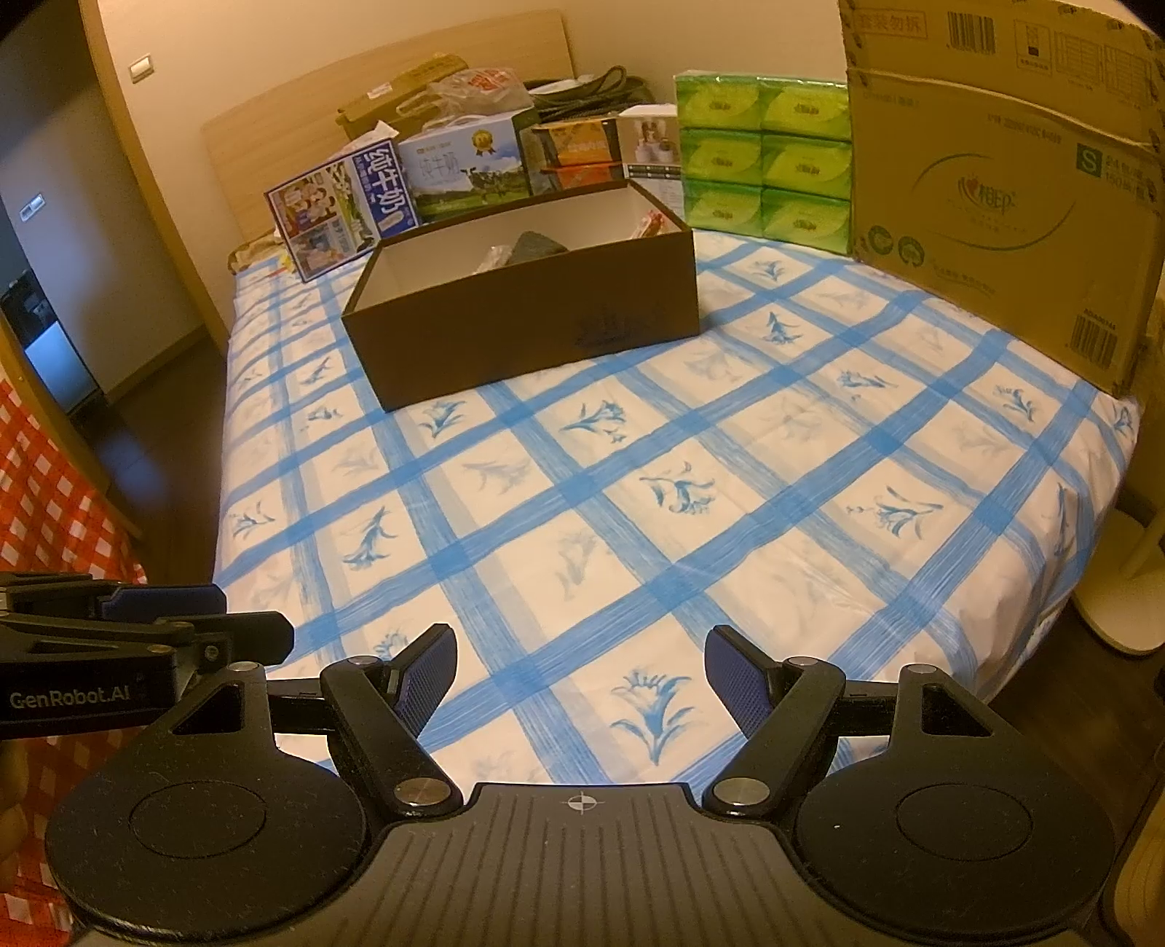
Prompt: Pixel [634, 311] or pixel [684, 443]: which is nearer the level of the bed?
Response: It's pixel [684, 443].

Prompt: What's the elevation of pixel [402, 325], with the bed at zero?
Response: It's 9 centimeters up.

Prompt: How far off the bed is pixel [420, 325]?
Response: Its height is 8 centimeters.

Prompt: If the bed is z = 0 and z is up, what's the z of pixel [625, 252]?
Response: Its height is 10 centimeters.

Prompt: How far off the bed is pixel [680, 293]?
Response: Its height is 5 centimeters.

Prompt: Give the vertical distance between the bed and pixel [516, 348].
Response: Its height is 3 centimeters.

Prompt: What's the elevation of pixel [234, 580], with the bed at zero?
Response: It's 0 centimeters up.

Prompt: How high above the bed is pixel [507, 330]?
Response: It's 5 centimeters up.

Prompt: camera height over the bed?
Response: It's 29 centimeters up.

